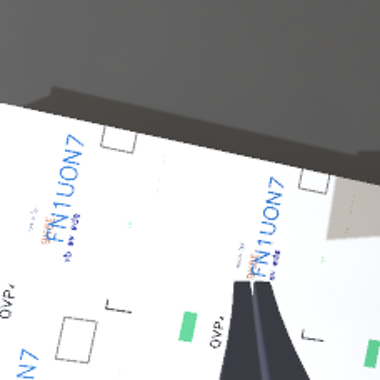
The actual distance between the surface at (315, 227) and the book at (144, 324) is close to 7 centimeters.
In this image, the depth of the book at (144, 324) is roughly 22 centimeters.
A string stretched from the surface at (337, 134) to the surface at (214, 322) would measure 9 centimeters.
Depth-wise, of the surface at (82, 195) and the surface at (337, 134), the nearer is the surface at (82, 195).
